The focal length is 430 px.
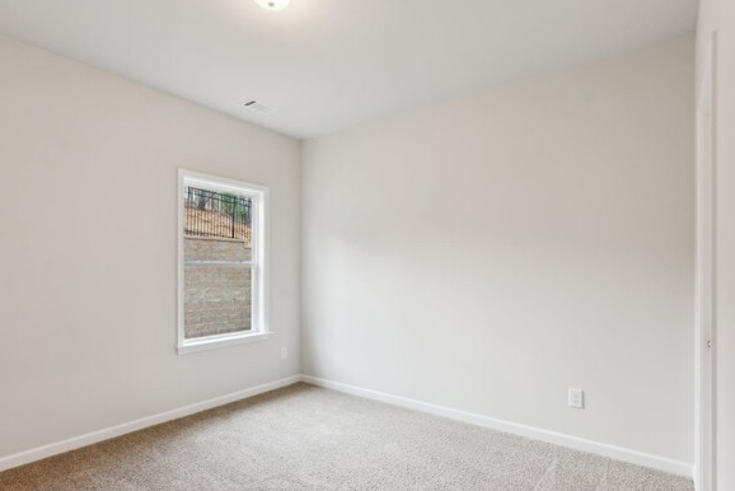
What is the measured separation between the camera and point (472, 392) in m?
3.42

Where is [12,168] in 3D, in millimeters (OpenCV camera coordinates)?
(-2204, -475, 2646)

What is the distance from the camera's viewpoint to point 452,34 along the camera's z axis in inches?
105

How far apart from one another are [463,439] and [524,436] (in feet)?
1.49

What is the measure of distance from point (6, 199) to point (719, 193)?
3609 millimetres

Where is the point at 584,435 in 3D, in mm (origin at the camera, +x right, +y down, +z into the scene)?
(1468, 1290, 2923)

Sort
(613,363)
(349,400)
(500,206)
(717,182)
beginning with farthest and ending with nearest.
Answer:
(349,400)
(500,206)
(613,363)
(717,182)

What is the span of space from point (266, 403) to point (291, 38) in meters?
2.97

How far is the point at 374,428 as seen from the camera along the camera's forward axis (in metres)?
3.31

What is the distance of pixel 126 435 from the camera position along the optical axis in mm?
3101

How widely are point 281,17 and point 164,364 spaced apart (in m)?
2.70

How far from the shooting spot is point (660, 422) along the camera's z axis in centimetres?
266

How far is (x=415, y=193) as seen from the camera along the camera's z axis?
150 inches

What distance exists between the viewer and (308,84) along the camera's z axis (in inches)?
132

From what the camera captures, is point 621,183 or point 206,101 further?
point 206,101

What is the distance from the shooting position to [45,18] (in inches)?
96.8

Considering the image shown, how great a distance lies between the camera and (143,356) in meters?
3.28

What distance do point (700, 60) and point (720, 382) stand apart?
1.73 metres

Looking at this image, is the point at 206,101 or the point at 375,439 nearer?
the point at 375,439

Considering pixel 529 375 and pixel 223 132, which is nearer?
pixel 529 375

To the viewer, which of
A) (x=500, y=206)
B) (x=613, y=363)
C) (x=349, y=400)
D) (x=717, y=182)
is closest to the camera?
(x=717, y=182)

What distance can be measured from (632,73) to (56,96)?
12.4ft

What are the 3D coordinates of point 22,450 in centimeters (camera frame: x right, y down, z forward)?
(-216, 129, 264)
